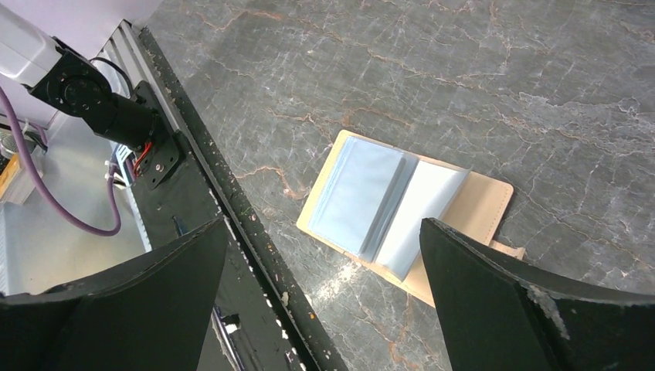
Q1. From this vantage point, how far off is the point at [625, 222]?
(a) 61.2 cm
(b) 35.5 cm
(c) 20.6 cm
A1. c

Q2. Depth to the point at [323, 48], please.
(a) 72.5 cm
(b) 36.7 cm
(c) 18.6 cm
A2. b

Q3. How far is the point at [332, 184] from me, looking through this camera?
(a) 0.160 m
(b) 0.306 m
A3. b

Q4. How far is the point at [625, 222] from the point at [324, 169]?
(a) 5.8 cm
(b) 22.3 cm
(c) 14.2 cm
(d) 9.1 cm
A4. b

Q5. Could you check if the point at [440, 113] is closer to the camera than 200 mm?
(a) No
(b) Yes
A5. a

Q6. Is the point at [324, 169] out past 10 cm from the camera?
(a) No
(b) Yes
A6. b

